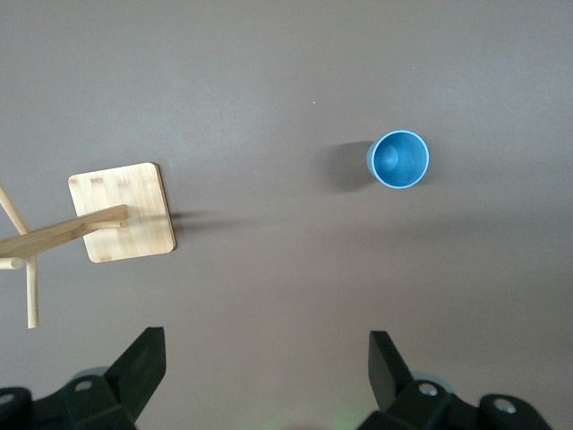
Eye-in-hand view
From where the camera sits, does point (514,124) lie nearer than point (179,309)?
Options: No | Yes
Yes
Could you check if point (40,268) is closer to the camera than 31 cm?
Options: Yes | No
No
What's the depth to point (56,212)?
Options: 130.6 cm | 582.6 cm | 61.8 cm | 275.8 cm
61.8 cm
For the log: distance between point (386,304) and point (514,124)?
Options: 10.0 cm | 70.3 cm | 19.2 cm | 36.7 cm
36.7 cm
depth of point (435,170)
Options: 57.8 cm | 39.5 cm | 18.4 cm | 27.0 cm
57.8 cm
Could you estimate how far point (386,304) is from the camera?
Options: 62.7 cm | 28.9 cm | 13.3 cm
62.7 cm
